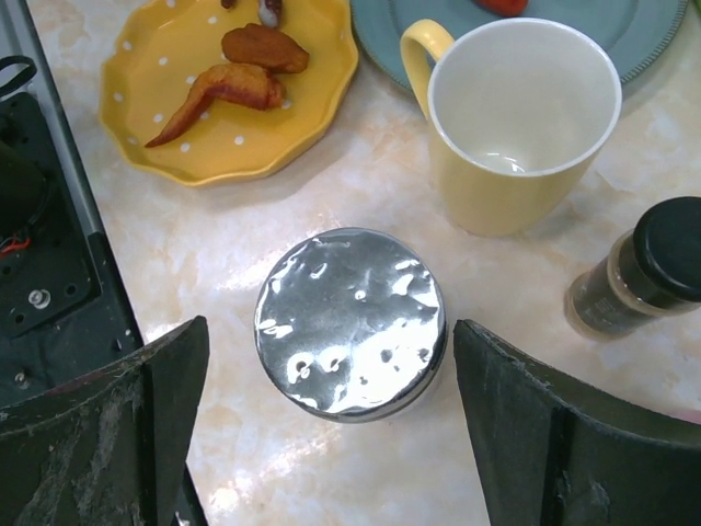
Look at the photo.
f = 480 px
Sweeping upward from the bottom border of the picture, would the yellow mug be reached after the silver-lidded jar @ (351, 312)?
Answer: yes
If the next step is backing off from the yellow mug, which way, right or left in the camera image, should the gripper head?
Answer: left
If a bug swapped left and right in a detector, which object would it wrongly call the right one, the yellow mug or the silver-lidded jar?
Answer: the silver-lidded jar
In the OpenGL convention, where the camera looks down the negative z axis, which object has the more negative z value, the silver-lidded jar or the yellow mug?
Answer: the yellow mug
